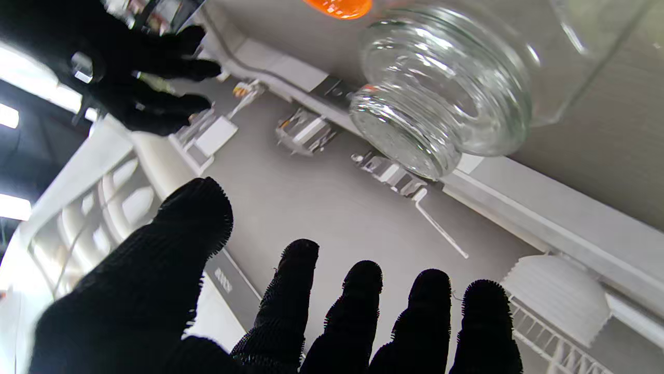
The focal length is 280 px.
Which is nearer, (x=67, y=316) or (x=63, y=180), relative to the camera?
(x=67, y=316)

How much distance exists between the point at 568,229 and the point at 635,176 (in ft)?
0.332

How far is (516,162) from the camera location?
436mm

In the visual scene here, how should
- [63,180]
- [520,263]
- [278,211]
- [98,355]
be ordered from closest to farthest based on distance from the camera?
[98,355]
[520,263]
[278,211]
[63,180]

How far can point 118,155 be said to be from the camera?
2.505 feet

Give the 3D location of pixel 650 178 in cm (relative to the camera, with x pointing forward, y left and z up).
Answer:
(28.7, -33.8, 2.0)

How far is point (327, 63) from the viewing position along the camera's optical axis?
0.628m

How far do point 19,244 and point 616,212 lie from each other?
4.229 ft

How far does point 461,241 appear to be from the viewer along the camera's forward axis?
16.13 inches

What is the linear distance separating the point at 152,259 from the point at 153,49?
0.278 metres

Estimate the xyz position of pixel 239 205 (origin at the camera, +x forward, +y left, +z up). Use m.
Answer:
(0.553, 0.164, -0.014)

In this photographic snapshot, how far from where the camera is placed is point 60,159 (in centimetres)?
251.4

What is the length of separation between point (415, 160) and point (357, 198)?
0.347 meters

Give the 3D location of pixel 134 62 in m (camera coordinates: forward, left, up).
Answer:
(0.254, 0.171, 0.123)

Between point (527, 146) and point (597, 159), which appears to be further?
point (527, 146)

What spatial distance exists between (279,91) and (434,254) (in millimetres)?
502

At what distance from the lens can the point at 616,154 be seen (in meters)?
0.291

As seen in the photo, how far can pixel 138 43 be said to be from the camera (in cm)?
25.5

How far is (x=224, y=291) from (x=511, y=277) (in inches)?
17.04

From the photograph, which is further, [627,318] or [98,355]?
[627,318]

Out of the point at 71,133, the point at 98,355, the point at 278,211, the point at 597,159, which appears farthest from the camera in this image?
the point at 71,133

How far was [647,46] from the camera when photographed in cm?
19.0

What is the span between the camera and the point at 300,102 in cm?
63.4
